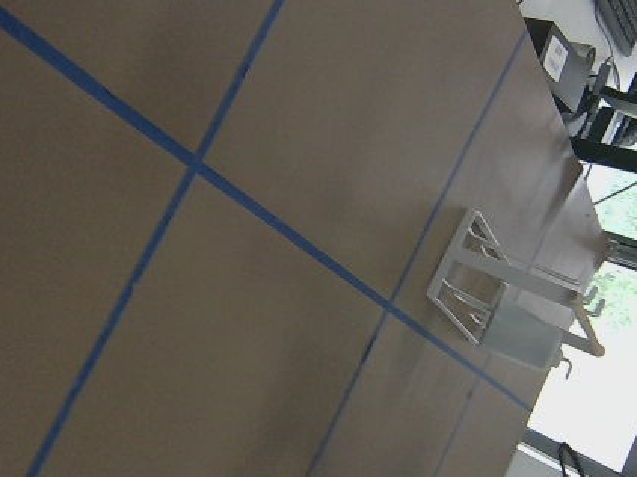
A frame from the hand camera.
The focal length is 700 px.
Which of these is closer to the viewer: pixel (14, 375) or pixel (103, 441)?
pixel (14, 375)

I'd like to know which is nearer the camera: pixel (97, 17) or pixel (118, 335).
pixel (97, 17)

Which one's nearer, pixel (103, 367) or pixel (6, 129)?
pixel (6, 129)

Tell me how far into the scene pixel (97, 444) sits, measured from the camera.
around 53.2 cm

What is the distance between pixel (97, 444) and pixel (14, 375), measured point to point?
around 11.2 cm

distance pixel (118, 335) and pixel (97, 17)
around 23.4 cm

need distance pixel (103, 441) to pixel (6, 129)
around 26.0 cm

